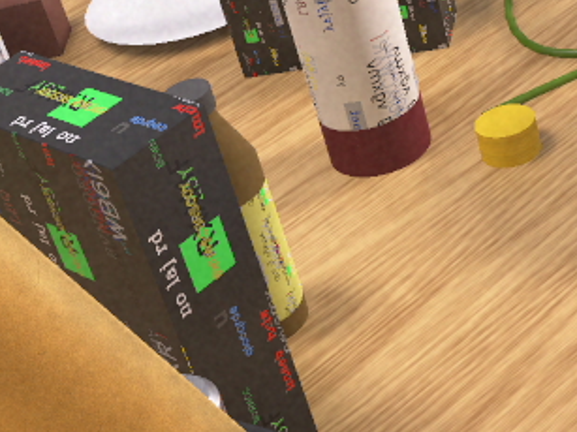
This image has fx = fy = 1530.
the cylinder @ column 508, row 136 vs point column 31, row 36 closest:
The cylinder @ column 508, row 136.
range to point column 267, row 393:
0.838 m.
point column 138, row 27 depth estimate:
1.402 m.
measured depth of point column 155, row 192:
0.748 m.
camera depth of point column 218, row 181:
0.775 m.
